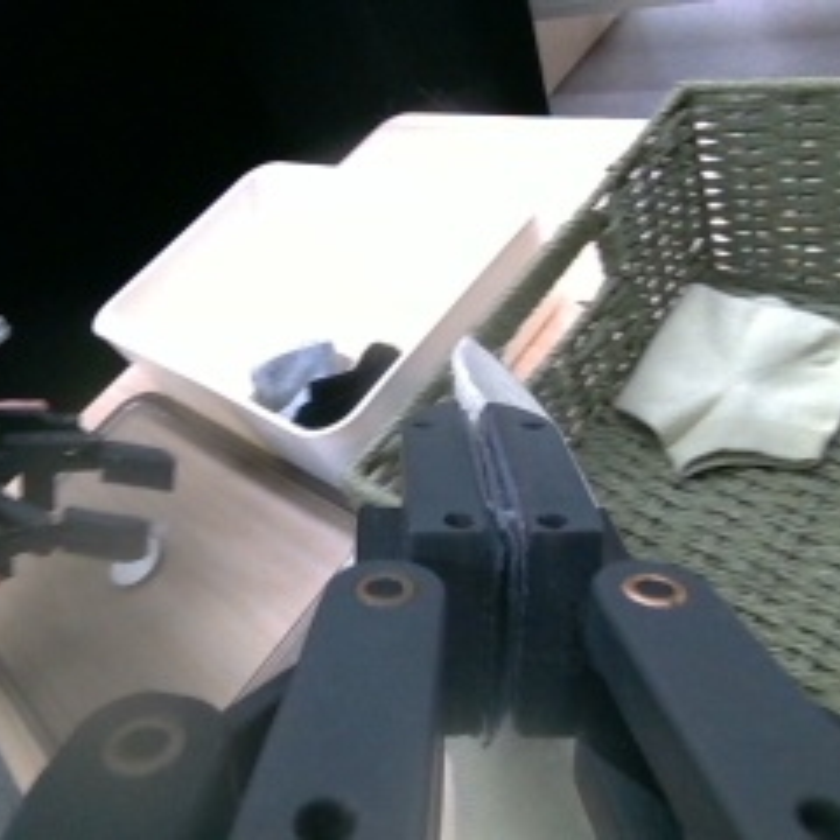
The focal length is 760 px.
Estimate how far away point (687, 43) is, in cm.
185.2
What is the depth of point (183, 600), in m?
0.442
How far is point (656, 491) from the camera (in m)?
0.355
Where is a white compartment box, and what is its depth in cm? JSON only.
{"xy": [348, 257], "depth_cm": 57.9}
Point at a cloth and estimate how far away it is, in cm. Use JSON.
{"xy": [743, 383], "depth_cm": 35.5}
